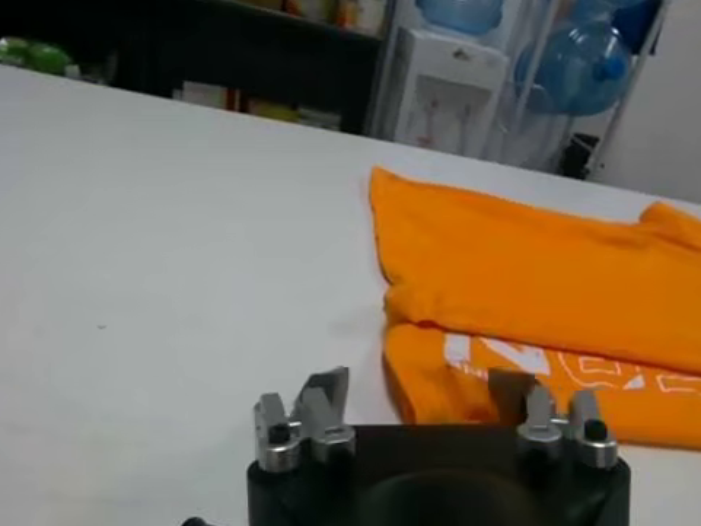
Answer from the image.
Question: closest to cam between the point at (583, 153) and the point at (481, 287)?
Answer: point at (481, 287)

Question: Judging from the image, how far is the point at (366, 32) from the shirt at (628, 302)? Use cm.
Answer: 131.0

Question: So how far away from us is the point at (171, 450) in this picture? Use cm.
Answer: 18.6

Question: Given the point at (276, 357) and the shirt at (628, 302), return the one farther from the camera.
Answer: shirt at (628, 302)

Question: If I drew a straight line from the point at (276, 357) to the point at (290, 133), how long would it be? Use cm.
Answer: 38.0

